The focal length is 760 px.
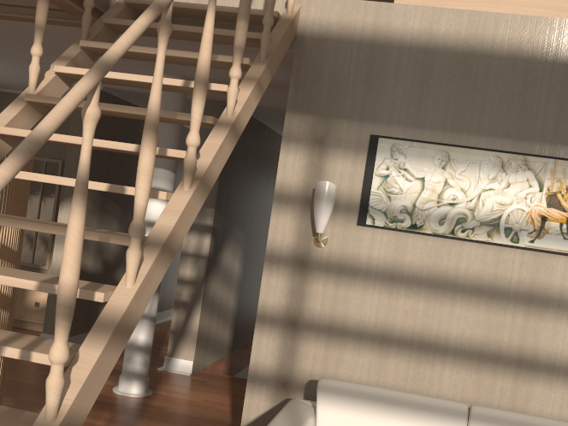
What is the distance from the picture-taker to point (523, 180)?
3.91 metres

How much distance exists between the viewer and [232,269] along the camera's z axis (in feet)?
24.4

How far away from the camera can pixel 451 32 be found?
158 inches

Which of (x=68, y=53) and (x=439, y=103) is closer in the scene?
(x=68, y=53)

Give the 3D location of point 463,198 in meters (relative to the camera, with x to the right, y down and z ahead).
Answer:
(0.94, -0.07, 3.96)

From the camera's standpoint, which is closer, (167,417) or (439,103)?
(439,103)

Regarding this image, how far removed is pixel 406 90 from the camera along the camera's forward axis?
160 inches

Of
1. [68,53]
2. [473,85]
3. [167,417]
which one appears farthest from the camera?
[167,417]

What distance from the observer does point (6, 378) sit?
5619 mm

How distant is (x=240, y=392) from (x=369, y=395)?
278cm

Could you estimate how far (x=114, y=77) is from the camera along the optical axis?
3.48 m

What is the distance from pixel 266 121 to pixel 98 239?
5151 millimetres

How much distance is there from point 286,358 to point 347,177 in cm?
105

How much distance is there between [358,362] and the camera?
4.06m

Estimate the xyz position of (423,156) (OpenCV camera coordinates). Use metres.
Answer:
(0.74, -0.30, 4.01)

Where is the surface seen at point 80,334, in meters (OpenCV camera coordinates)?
(-1.90, 1.14, 7.06)

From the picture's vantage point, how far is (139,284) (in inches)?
95.8

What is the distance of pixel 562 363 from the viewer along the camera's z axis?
386cm

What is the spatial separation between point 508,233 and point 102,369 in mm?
2421

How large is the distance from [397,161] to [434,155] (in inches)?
7.8

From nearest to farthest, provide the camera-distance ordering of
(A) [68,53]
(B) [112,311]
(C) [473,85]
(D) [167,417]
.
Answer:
(B) [112,311], (A) [68,53], (C) [473,85], (D) [167,417]

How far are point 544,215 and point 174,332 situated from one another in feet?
12.3
